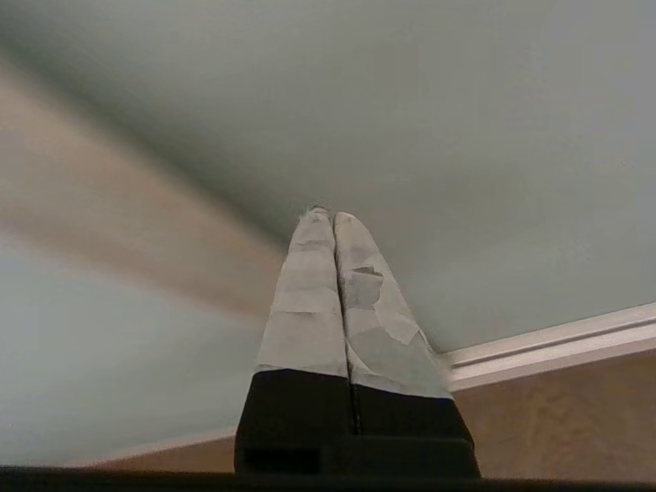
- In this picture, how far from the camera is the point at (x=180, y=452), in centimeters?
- 91.8 cm
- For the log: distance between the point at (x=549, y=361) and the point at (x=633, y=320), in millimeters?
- 128 mm
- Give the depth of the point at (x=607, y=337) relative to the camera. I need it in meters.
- 0.677 m
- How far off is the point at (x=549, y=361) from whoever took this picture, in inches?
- 27.4 in
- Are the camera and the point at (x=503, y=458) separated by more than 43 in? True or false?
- false
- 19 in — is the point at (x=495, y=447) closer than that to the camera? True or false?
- false
